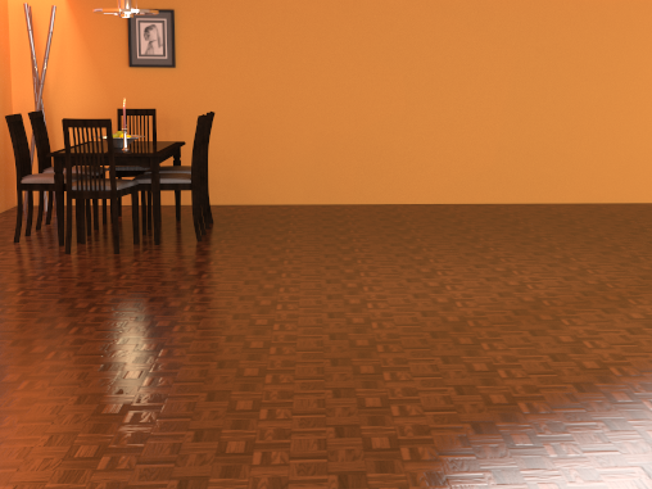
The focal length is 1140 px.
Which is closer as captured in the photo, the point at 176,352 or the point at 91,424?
the point at 91,424

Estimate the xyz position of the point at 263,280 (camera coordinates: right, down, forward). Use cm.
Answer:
(-32, 19, 602)

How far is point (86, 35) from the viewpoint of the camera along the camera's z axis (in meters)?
9.23

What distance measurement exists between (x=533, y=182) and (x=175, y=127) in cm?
297

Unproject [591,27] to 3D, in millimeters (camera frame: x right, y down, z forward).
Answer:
(2194, -1801, 9254)

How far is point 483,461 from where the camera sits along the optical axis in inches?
125

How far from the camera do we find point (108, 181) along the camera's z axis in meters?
7.02

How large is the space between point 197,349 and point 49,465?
4.39ft

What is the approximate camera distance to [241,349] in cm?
453

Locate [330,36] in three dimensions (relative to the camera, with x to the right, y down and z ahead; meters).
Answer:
(0.04, -1.68, 9.25)

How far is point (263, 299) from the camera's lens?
18.1 ft

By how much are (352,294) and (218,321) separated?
32.5 inches

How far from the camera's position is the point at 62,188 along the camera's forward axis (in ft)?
23.7

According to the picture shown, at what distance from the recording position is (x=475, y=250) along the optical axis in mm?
6951

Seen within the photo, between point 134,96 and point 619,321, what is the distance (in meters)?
5.42

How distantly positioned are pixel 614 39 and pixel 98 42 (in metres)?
4.18

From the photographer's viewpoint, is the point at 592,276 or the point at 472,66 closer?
the point at 592,276

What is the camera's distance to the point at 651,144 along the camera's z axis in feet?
30.8

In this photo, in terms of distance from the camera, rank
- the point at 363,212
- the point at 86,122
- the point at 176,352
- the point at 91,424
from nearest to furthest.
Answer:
the point at 91,424
the point at 176,352
the point at 86,122
the point at 363,212

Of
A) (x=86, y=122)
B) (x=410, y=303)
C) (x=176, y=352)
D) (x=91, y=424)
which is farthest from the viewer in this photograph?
(x=86, y=122)

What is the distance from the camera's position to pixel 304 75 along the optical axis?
929 centimetres

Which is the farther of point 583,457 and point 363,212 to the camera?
point 363,212

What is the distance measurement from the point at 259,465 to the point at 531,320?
6.92 feet
